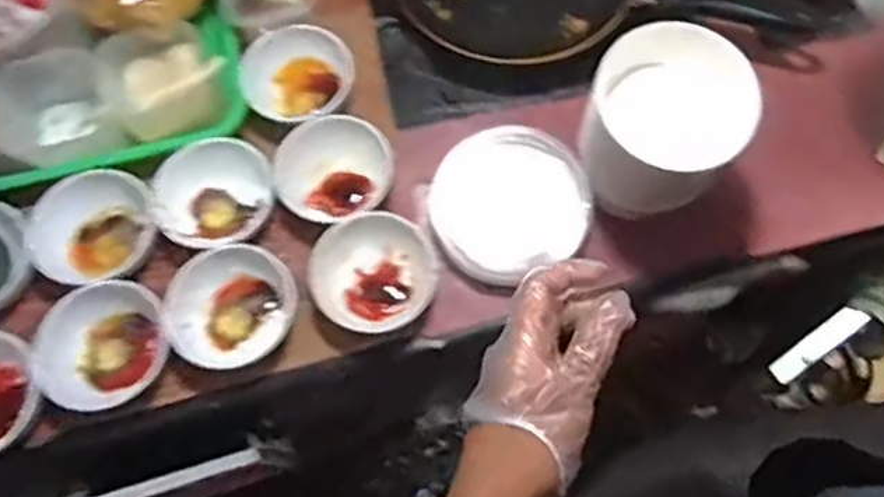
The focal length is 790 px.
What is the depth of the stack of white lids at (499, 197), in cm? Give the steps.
Opposite edges: (424, 205), (593, 205)
Physical span ≈ 14.3 cm
Span in pixels = 593 − 424 = 169 px
Distance from the camera = focal length × physical span / span in pixels = 790 × 14.3 / 169 = 66.8 cm
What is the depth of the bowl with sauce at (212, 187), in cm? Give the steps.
Opposite edges: (151, 191), (273, 192)
Physical span ≈ 10.2 cm
Span in pixels = √((273 − 151)² + (192 − 191)²) = 122 px
Distance from the camera = focal length × physical span / span in pixels = 790 × 10.2 / 122 = 66.0 cm
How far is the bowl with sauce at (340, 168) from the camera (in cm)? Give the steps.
Opposite edges: (272, 168), (394, 168)
Physical span ≈ 10.3 cm
Span in pixels = 394 − 272 = 122 px
Distance from the camera = focal length × physical span / span in pixels = 790 × 10.3 / 122 = 66.7 cm
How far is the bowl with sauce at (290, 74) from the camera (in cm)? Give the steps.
Opposite edges: (239, 74), (355, 74)
Physical span ≈ 10.4 cm
Span in pixels = 355 − 239 = 116 px
Distance from the camera = focal length × physical span / span in pixels = 790 × 10.4 / 116 = 70.8 cm
